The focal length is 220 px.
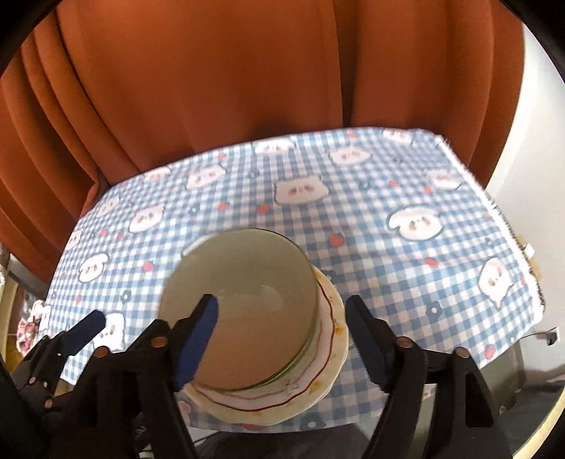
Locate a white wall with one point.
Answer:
[536, 141]

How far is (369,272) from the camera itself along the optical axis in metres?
0.28

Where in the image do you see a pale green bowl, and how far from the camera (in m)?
[247,282], 0.172 m

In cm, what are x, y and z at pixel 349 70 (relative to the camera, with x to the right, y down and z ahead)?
(16.3, -41.0, 37.9)

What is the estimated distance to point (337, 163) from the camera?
434 mm

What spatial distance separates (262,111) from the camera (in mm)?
461

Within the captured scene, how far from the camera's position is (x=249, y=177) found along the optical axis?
440mm

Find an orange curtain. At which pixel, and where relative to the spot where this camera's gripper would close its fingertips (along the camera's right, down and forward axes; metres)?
[212, 88], offset (-0.159, -0.388, 0.261)

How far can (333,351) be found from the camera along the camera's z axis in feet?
0.61

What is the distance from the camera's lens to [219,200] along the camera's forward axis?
0.41 meters

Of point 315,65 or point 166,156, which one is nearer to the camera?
point 315,65

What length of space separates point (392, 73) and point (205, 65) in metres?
0.44

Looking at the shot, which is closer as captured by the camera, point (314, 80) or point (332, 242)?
point (332, 242)

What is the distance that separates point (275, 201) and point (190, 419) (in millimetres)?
370

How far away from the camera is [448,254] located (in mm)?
273

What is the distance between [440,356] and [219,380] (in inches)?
4.73

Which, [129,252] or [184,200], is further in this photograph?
[184,200]

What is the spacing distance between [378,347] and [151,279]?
1.170 ft

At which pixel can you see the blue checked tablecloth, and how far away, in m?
[388, 247], 0.298 m

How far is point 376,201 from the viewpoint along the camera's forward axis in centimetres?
35.7

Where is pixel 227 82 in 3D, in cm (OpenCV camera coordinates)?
(-12.0, -36.1, 38.4)
